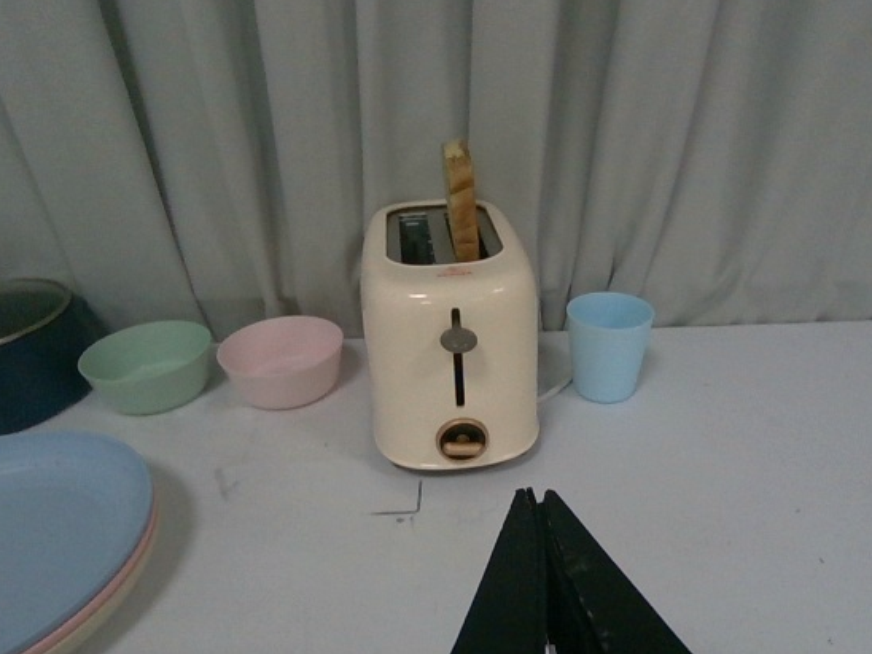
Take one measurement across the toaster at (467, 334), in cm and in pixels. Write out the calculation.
Physical size: about 12.6 cm
Edge pixels: (365, 336), (537, 334)
Apparent size = sqrt((537 - 365)^2 + (336 - 334)^2) = 172 px
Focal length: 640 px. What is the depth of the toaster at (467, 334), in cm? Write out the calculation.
Depth = focal length * physical size / apparent size = 640 * 12.6 / 172 = 46.9 cm
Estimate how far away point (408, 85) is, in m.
0.545
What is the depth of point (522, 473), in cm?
50.4
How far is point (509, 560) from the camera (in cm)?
8.0
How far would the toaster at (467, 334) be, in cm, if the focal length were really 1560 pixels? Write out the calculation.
Depth = focal length * physical size / apparent size = 1560 * 12.6 / 172 = 114.3 cm
